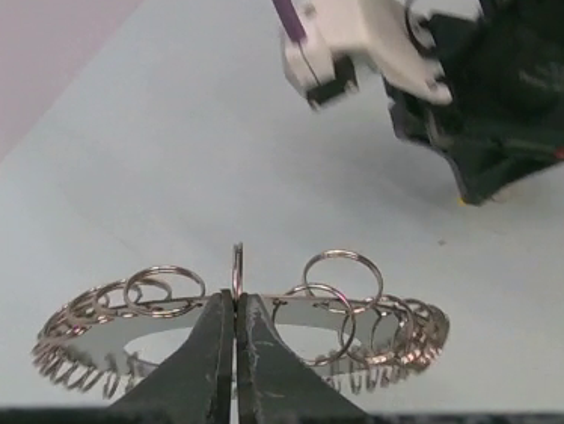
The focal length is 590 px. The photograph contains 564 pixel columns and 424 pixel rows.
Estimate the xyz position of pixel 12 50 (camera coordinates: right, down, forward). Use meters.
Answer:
(-0.274, -0.165, 0.587)

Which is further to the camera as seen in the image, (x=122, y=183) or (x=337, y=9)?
(x=122, y=183)

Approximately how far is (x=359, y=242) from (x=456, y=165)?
0.355ft

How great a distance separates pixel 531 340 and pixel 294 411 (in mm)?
336

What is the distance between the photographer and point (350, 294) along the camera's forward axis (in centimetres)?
42.6

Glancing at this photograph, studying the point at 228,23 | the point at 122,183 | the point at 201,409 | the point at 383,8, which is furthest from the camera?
the point at 228,23

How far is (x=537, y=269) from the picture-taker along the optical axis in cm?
39.0

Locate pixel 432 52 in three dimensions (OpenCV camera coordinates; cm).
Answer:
(7.2, -7.7, 29.2)

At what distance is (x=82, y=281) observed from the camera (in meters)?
0.52

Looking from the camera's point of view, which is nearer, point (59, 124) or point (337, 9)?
point (337, 9)

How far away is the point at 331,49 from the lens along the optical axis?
0.27 metres

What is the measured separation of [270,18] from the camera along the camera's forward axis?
0.59 metres

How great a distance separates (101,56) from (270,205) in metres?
0.30

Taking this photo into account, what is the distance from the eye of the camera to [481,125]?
297 millimetres

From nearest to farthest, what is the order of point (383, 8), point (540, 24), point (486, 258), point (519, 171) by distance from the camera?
point (540, 24)
point (383, 8)
point (519, 171)
point (486, 258)

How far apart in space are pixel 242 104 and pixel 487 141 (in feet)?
0.94

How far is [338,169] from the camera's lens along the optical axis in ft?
1.57

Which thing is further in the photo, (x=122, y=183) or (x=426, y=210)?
(x=122, y=183)

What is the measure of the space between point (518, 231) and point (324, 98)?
194 millimetres

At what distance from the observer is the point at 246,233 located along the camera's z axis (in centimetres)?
48.1

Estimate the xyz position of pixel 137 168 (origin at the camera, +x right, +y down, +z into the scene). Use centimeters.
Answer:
(-13.8, -4.2, 55.6)

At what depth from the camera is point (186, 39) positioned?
0.61 metres

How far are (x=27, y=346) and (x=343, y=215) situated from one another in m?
0.30
